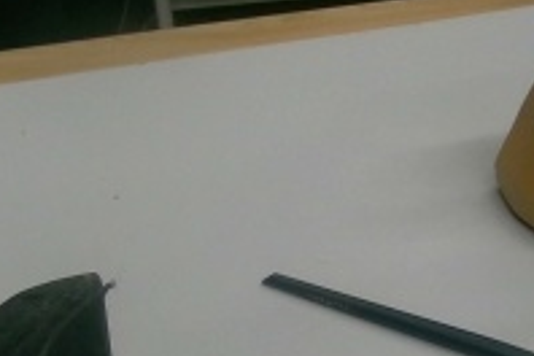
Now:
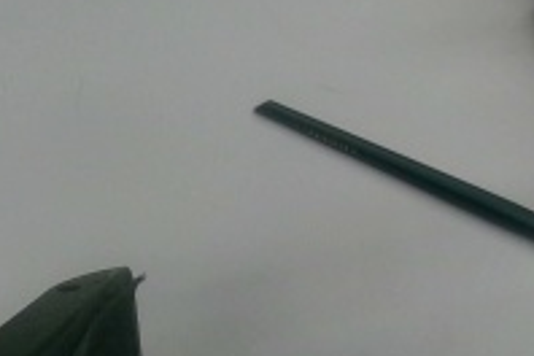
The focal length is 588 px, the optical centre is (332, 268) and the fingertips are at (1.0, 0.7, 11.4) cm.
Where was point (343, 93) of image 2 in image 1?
[337, 263]
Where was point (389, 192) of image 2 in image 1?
[381, 339]
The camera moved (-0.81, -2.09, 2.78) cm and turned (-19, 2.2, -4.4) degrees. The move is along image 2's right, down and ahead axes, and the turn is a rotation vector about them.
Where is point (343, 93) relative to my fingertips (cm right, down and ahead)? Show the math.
Same point in image 1: (337, 263)
Lens distortion: small
With the camera's turn undone = (337, 263) rotated by (19, -2.2, 4.4) degrees = (322, 60)
Disparity in y = 60 - 93 = -33 px
Pixels from centre = 60 - 268 = -208 px
Depth = (focal length * move down - pixels from centre * move ahead) / disparity = (588 * (-2.09) - (-208) * 2.78) / (-33) = (-1228.92 - (-578.24)) / (-33) = -650.68 / (-33) = 19.7 cm
Right of the camera = (x - centre x) * depth / focal length = (343 - 332) * 19.7 / 588 = 0.4 cm
Down from the camera = (y - centre y) * depth / focal length = (93 - 268) * 19.7 / 588 = -5.9 cm
From the fingertips = (right, down, depth) - fingertips = (0.4, -5.9, 19.7) - (1.0, 0.7, 11.4) = (-0.6, -6.6, 8.3) cm
Between the fingers? no
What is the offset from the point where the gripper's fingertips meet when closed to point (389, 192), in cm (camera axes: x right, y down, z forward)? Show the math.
Same point in image 1: (381, 339)
Lens distortion: small
With the camera's turn undone = (381, 339) rotated by (19, -2.2, 4.4) degrees = (361, 145)
Disparity in y = 145 - 192 = -47 px
Pixels from centre = 145 - 268 = -123 px
Depth = (focal length * move down - pixels from centre * move ahead) / disparity = (588 * (-2.09) - (-123) * 2.78) / (-47) = (-1228.92 - (-341.94)) / (-47) = -886.98 / (-47) = 18.9 cm
Right of the camera = (x - centre x) * depth / focal length = (389 - 332) * 18.9 / 588 = 1.8 cm
Down from the camera = (y - centre y) * depth / focal length = (192 - 268) * 18.9 / 588 = -2.4 cm
From the fingertips = (right, down, depth) - fingertips = (1.8, -2.4, 18.9) - (1.0, 0.7, 11.4) = (0.8, -3.1, 7.5) cm
Between the fingers? no
